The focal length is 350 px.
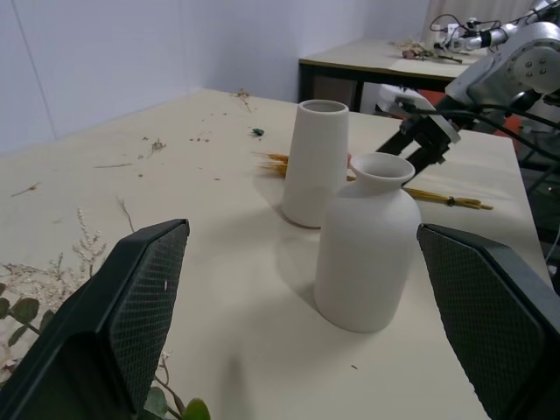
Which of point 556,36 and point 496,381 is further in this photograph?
point 556,36

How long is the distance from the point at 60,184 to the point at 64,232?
0.140 meters

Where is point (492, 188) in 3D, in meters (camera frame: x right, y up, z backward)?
(0.325, 0.035, -0.521)

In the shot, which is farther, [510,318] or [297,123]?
[297,123]

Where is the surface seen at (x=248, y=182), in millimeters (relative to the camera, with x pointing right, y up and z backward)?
(-44, 43, -512)

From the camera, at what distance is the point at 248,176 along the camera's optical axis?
528mm

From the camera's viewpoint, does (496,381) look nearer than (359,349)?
Yes

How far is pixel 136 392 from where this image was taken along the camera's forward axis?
0.224 feet

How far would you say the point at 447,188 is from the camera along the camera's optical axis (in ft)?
1.684

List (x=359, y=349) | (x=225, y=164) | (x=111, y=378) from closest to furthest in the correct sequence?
(x=111, y=378)
(x=359, y=349)
(x=225, y=164)

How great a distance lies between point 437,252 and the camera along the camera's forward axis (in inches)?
3.67

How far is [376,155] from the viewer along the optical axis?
26.1cm

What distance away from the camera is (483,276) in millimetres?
72

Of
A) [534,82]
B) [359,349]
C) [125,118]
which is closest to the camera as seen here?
[359,349]

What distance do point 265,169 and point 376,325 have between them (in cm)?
32.8

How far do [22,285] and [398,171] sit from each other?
304mm

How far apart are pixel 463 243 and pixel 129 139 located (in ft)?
2.214

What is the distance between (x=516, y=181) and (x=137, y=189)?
0.587 m

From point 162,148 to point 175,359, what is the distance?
17.25 inches

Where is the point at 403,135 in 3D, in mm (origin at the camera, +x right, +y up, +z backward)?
(149, 91, -412)

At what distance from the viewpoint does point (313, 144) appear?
36.3cm

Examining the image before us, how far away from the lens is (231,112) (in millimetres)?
818

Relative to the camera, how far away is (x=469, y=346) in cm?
7.6
